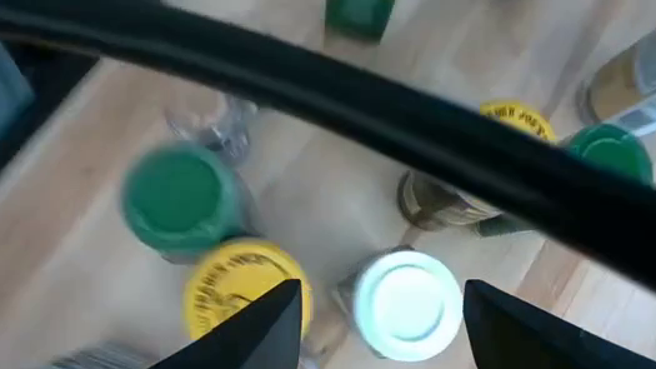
What's the z-distance of the white-lidded jar seen at (399, 295) from the camera? Roughly is fine.

~16 cm

Can I get the width of the white-lidded jar seen at (399, 295)? Roughly is fine.

~4 cm

Does the green-lidded jar seen at (183, 202) fit in 10 cm of space side to side?

Yep

At what distance from the camera does the yellow-lidded jar seen at (246, 267) appear? Roughly is fine.

~16 cm

